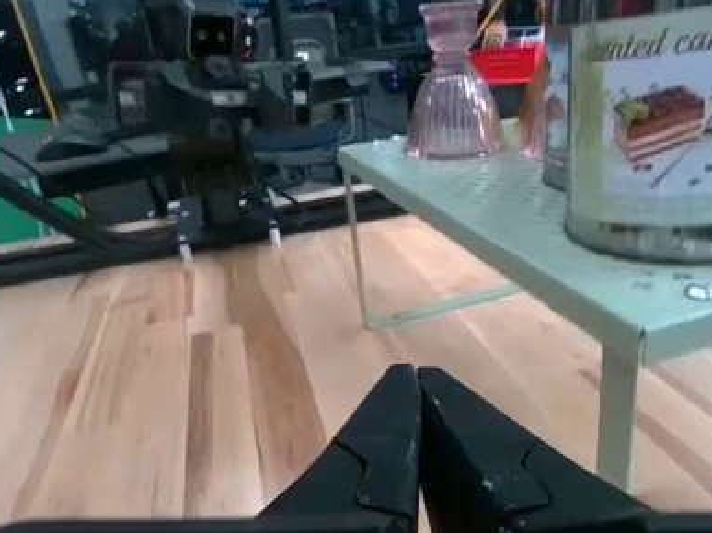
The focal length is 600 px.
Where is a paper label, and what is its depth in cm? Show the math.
Position in the image: (670, 171)
Opposite edges: (654, 15), (682, 225)
Apparent span = √((682 - 654)² + (225 - 15)²) = 212 px
Real span ≈ 6.5 cm
Depth = focal length · real span / apparent span = 600 · 6.5 / 212 = 18.4 cm
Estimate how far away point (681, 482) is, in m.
0.31
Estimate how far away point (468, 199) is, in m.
0.29
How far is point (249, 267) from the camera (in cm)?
66.2
